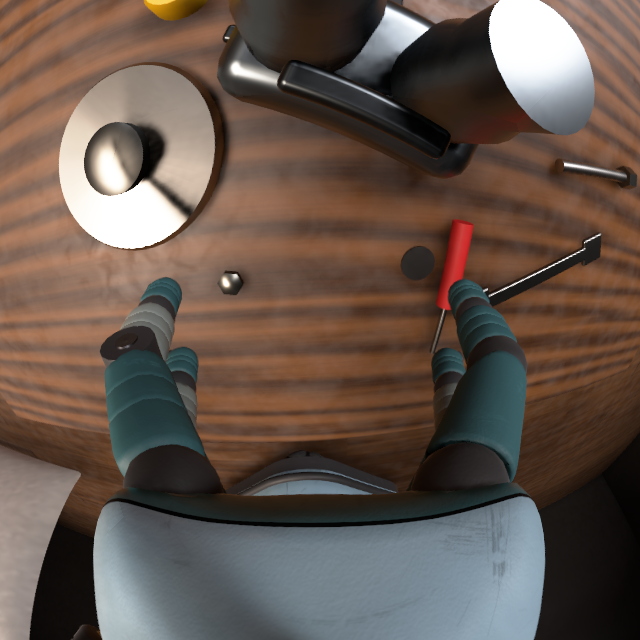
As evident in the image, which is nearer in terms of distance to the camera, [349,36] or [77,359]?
[349,36]

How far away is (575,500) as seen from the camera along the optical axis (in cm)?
150.4

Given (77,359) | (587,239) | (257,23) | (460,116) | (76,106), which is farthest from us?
(77,359)

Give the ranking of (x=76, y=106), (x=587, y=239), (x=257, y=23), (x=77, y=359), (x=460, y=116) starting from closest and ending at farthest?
1. (x=257, y=23)
2. (x=460, y=116)
3. (x=76, y=106)
4. (x=587, y=239)
5. (x=77, y=359)

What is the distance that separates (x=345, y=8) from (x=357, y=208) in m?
0.202

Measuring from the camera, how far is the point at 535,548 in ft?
0.076

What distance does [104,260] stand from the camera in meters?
0.269

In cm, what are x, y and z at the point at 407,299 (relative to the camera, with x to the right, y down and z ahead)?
(10.2, -2.4, 32.7)

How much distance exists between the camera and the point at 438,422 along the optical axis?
0.101m

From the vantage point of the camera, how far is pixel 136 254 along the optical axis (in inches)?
10.68

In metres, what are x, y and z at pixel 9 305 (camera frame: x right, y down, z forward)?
(-0.504, -0.024, 0.276)

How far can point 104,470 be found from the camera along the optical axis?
665 mm

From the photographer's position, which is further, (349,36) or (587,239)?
(587,239)

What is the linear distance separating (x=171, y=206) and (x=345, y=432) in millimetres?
406

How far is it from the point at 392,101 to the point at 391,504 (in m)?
0.148

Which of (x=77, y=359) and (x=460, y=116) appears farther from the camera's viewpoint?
(x=77, y=359)

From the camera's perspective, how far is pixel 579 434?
2.688 ft

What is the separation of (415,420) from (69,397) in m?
0.629

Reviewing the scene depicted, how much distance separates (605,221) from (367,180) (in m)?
0.398

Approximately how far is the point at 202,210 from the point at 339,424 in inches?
14.15

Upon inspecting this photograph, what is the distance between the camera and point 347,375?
383 mm

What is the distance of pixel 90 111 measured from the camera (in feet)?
0.552

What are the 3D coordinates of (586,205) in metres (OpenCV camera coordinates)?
(0.376, -0.162, 0.264)
